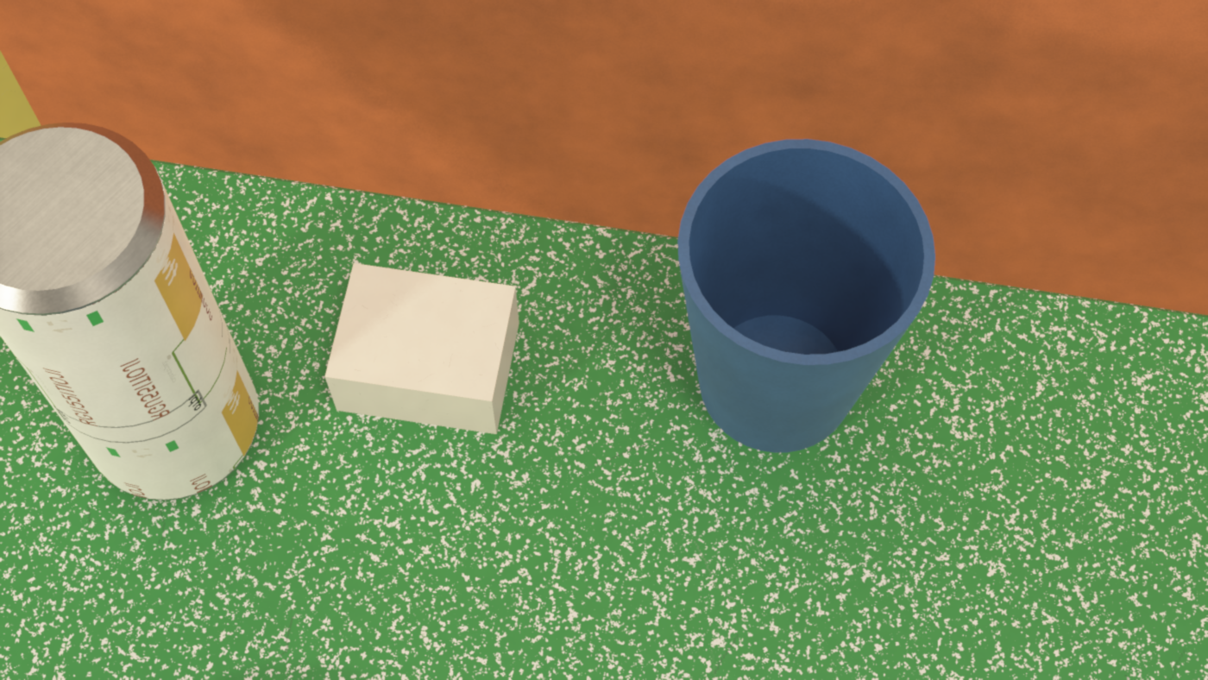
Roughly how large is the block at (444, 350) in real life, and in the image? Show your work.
Actual size ≈ 5.3 cm
Edge pixels: (335, 334), (510, 361)
Size in the image = sqrt((510 - 335)^2 + (361 - 334)^2) = 177 px
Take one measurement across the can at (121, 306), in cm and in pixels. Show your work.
Actual size ≈ 5.1 cm
Edge pixels: (14, 354), (201, 271)
Size in the image = sqrt((201 - 14)^2 + (354 - 271)^2) = 205 px
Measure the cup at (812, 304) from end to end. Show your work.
Actual size ≈ 6.7 cm
Edge pixels: (683, 214), (886, 357)
Size in the image = sqrt((886 - 683)^2 + (357 - 214)^2) = 248 px
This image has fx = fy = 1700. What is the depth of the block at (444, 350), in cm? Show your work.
Distance = focal length * actual size / size in the image = 1700 * 5.3 / 177 = 50.9 cm
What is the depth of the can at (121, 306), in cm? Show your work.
Distance = focal length * actual size / size in the image = 1700 * 5.1 / 205 = 42.3 cm
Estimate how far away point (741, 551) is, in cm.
51.0
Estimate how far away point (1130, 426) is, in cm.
52.8
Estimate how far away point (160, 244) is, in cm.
41.0
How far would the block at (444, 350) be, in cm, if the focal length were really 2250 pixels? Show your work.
Distance = focal length * actual size / size in the image = 2250 * 5.3 / 177 = 67.4 cm
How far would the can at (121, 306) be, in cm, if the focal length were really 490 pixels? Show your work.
Distance = focal length * actual size / size in the image = 490 * 5.1 / 205 = 12.2 cm
